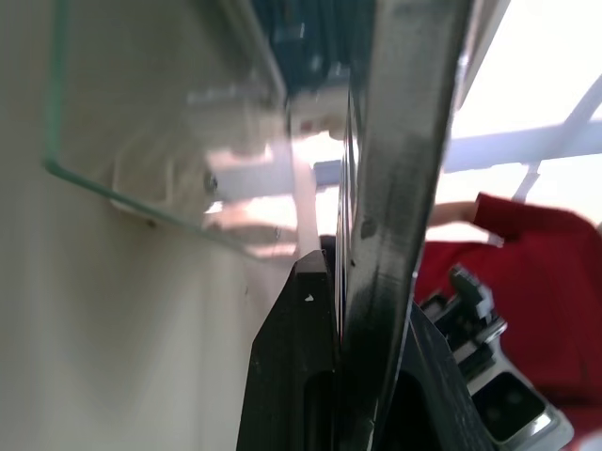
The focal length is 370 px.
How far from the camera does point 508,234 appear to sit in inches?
33.61

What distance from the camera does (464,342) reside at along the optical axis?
9.53 inches

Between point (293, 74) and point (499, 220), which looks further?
point (499, 220)

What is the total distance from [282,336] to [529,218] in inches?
36.86

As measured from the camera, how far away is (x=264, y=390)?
2.30 inches

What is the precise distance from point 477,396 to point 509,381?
0.84 inches

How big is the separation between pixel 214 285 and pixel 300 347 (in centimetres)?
17.8

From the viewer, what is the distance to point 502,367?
235 mm

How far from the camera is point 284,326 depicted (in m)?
0.067

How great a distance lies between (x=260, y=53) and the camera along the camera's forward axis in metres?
0.291

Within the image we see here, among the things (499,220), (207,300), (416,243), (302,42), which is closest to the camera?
(416,243)

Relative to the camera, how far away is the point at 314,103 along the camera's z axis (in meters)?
0.352

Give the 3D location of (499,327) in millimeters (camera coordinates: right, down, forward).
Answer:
(130, 67, 244)

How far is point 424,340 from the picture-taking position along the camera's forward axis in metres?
0.067

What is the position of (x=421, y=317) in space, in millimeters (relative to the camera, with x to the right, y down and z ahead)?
(23, 17, 71)

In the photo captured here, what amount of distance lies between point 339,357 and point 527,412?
0.721ft

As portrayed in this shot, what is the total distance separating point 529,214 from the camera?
0.843m

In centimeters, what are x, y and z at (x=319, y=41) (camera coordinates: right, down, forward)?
(1.4, -14.9, 29.7)

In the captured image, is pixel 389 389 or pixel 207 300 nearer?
pixel 389 389

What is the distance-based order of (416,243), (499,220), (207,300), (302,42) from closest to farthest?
(416,243) → (207,300) → (302,42) → (499,220)
